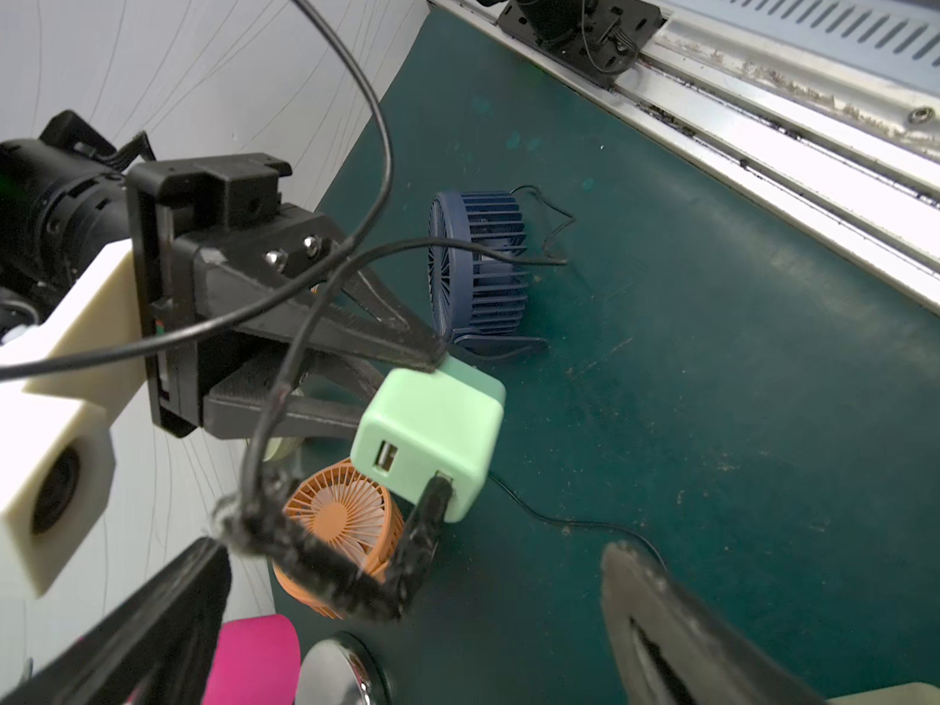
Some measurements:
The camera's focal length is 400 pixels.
Operator: How far does the mint-green adapter plug sit to either side of the jaws?
Robot: right by 0.4 centimeters
Operator: How far off is the mint-green adapter plug from whoever took this picture?
Robot: 11.8 centimeters
